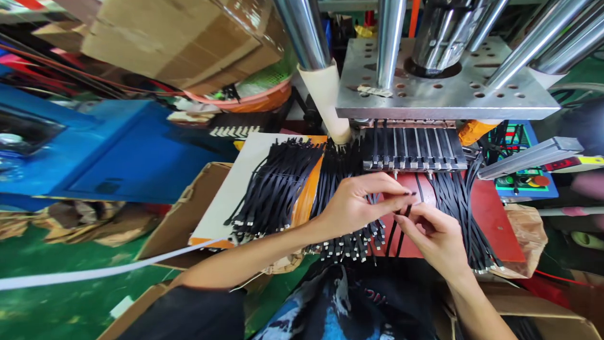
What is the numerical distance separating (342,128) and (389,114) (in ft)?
0.636

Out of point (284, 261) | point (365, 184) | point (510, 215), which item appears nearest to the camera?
point (365, 184)

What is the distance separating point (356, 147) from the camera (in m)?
0.404

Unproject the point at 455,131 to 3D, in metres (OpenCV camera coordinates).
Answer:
(0.322, -0.114, 0.231)

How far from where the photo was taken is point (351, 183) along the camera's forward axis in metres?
0.161

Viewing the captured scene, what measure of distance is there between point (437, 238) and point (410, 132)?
0.270 metres

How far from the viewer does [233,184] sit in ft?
1.575

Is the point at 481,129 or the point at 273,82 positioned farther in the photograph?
the point at 273,82

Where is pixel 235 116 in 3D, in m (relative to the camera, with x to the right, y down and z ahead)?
(-0.227, -0.264, 0.704)

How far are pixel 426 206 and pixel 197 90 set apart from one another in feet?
2.590

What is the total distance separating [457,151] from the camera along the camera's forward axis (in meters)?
0.211

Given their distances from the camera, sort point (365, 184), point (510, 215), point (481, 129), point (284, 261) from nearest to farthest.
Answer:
point (365, 184) → point (481, 129) → point (510, 215) → point (284, 261)

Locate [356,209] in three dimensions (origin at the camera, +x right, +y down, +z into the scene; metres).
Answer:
(0.058, 0.059, 0.159)

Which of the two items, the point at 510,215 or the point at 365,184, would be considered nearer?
the point at 365,184

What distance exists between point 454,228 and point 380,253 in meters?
0.189

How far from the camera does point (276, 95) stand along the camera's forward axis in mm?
616

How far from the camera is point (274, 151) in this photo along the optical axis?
1.529 ft

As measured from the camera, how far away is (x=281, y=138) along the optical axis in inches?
20.05

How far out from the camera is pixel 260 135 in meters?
0.547

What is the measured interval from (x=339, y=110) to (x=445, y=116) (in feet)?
0.459

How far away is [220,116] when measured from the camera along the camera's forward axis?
72.8 cm

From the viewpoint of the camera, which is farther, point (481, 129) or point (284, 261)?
point (284, 261)

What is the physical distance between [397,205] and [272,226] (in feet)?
0.906
